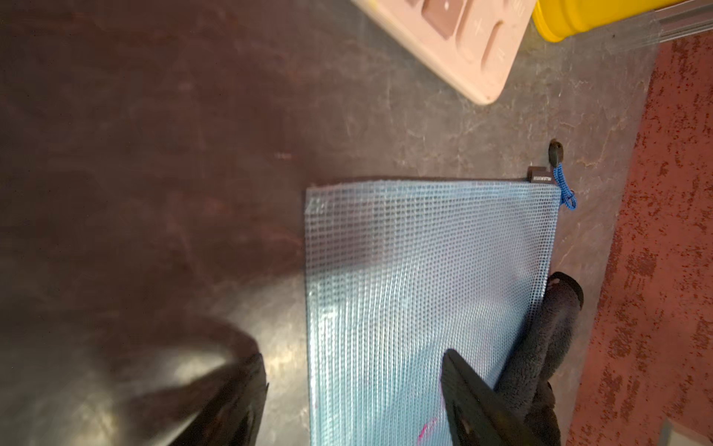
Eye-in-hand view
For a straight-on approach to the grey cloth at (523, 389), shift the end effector 0.153 meters to the right and 0.140 meters down.
